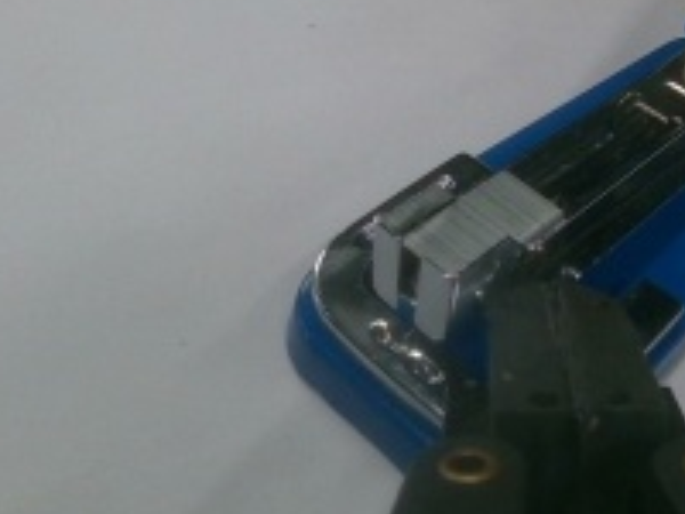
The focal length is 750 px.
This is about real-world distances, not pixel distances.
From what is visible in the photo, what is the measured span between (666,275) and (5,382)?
11.5cm

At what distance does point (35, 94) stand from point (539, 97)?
0.118 metres

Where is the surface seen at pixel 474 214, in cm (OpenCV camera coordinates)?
(1.7, -0.5, 9.2)

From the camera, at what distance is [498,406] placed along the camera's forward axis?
7.5 cm

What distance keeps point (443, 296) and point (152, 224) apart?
8.8 cm

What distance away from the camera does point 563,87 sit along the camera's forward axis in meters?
0.186

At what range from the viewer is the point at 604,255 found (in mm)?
103

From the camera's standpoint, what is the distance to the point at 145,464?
0.408 feet

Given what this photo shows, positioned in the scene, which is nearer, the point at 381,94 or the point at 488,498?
the point at 488,498

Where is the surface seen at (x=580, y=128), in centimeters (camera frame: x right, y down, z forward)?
(4.0, -2.2, 12.1)

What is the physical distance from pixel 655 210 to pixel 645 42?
10.6cm

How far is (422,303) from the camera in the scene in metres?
0.089

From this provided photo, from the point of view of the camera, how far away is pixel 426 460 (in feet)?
0.230

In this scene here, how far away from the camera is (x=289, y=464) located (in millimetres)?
123

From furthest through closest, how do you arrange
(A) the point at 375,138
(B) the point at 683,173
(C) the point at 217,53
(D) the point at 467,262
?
(C) the point at 217,53 > (A) the point at 375,138 > (B) the point at 683,173 > (D) the point at 467,262

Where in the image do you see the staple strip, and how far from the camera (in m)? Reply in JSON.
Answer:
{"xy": [477, 234], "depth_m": 0.090}

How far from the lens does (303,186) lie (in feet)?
0.540

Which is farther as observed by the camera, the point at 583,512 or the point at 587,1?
the point at 587,1
